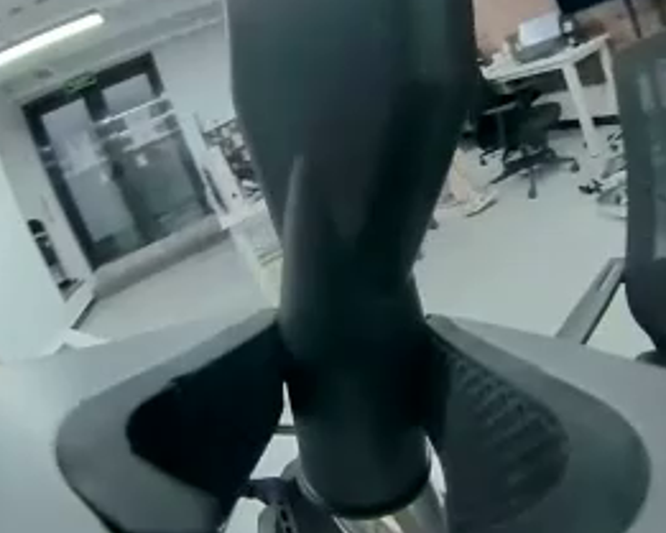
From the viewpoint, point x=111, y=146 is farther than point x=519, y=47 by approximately 1.82 m.
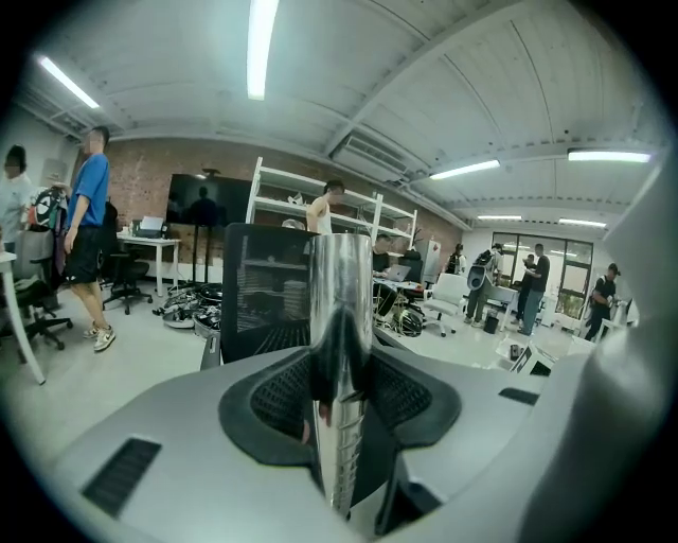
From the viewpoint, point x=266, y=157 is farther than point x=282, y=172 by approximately 0.39 m.
